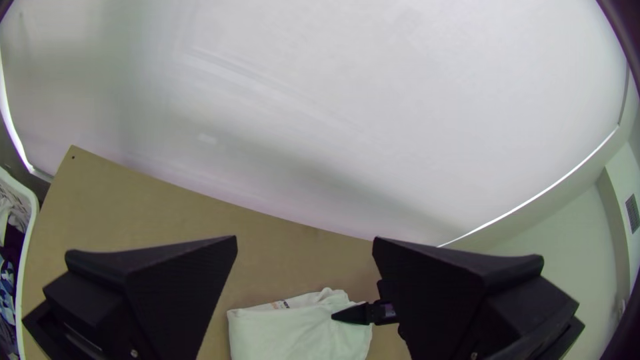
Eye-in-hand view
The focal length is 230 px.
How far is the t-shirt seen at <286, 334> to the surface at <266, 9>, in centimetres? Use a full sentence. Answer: From the t-shirt seen at <286, 334> to the surface at <266, 9> it is 51.1 cm.
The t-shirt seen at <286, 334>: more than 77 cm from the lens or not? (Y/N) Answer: N
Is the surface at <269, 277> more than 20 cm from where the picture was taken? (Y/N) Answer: Y
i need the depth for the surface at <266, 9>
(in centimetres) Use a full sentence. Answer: From the lens, the surface at <266, 9> is about 21.1 cm away.
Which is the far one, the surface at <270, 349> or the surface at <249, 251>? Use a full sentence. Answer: Comparing how far the surface at <270, 349> and the surface at <249, 251> are from the camera, the farther is the surface at <249, 251>.
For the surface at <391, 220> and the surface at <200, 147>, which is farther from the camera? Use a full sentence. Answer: Looking at the surface at <391, 220> and the surface at <200, 147>, the one further back is the surface at <391, 220>.
